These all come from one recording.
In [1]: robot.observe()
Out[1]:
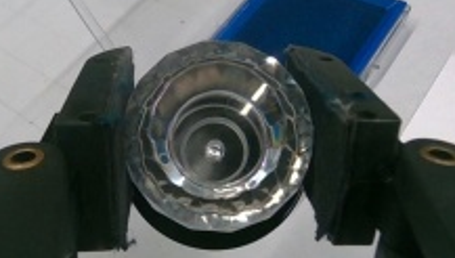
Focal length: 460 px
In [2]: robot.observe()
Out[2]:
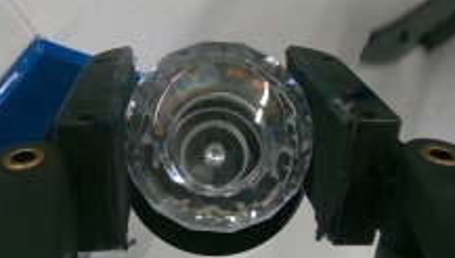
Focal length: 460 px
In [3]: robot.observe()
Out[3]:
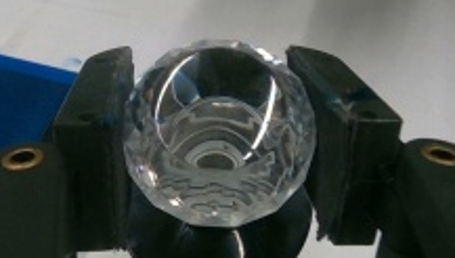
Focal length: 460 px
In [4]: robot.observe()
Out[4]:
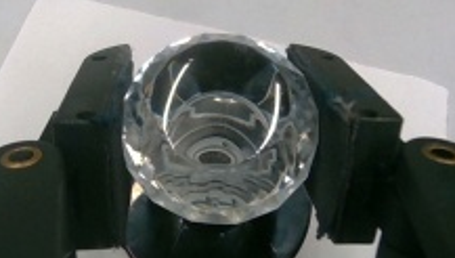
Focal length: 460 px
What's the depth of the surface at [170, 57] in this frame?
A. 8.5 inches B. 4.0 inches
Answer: B
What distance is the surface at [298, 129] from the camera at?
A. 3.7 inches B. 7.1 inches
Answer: A
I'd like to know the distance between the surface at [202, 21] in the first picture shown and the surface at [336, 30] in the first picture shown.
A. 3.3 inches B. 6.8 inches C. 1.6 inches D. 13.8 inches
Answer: A
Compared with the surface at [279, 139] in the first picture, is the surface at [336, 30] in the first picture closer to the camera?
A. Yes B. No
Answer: B
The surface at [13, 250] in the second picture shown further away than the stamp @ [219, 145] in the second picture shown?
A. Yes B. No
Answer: B
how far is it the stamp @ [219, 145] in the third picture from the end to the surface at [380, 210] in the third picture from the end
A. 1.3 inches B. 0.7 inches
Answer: A
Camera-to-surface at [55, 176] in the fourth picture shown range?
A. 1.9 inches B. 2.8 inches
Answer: B
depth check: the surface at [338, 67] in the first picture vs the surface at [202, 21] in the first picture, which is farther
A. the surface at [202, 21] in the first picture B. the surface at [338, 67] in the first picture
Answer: A
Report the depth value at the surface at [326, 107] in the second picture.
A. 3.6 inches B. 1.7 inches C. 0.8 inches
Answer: A
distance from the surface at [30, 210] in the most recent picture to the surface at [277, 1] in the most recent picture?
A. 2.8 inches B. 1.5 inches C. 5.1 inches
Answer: C
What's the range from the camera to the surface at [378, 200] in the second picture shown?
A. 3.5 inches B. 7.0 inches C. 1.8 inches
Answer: A
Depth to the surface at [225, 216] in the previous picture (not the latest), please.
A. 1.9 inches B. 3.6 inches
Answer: B
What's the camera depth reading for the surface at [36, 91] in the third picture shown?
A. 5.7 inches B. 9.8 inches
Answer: B
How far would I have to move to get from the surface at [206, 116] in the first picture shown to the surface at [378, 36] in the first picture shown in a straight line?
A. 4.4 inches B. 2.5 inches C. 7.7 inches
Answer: C
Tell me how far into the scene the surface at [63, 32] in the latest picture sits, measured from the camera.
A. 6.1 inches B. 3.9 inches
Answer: A
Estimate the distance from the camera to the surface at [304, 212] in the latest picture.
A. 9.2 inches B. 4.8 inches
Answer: B
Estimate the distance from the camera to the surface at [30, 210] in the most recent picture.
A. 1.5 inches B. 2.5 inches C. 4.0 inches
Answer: B
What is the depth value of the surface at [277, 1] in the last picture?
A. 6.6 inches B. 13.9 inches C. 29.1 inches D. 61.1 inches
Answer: A
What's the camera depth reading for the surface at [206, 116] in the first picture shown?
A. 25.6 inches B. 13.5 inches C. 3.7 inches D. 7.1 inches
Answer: C
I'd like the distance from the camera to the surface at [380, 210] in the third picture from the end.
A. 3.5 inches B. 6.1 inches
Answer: A
